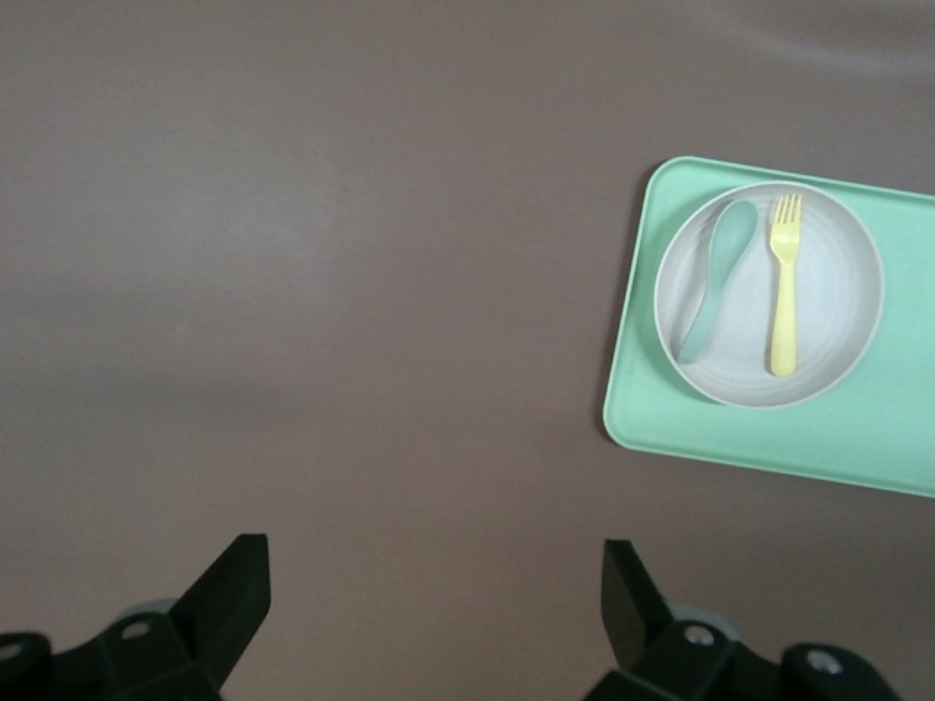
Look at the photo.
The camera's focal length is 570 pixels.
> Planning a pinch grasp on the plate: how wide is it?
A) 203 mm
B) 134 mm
A
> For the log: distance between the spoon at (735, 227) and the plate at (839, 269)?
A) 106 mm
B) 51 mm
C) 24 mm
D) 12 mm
A
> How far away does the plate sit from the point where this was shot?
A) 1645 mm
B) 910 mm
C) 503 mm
C
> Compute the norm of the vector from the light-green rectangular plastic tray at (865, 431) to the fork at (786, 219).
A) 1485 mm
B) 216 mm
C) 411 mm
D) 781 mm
B
